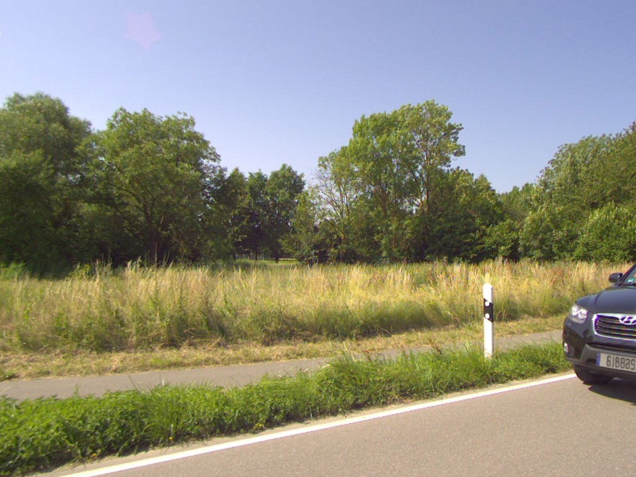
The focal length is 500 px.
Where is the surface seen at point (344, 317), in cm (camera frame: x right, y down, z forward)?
(57, 163, 1074)

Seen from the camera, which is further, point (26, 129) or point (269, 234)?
point (269, 234)

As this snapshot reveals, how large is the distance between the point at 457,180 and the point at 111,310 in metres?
41.8

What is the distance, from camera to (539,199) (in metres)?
51.3

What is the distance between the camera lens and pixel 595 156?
45.2 metres

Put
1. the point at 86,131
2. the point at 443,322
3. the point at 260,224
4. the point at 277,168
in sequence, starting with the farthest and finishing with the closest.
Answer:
the point at 277,168
the point at 260,224
the point at 86,131
the point at 443,322

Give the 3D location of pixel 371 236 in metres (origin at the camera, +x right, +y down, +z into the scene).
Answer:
(5.51, -0.17, 51.92)

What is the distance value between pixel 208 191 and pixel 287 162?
33.6 metres

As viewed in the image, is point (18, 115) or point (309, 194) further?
point (309, 194)

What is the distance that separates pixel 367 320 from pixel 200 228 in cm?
3051

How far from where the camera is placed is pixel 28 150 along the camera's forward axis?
30.7 metres

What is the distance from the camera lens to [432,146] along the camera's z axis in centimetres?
5400

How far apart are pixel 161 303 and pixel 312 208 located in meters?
40.7

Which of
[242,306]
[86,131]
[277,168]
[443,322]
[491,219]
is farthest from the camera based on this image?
[277,168]

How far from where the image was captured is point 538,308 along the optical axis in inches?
541

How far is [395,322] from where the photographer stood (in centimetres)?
1114

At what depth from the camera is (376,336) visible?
10.2 m

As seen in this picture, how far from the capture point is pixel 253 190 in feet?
244

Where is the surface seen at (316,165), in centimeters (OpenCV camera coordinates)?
(-10, -701, 5040)

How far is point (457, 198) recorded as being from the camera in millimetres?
46594

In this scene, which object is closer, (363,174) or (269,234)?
(363,174)

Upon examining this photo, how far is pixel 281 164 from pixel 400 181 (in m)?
34.3

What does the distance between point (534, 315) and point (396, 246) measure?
38478mm
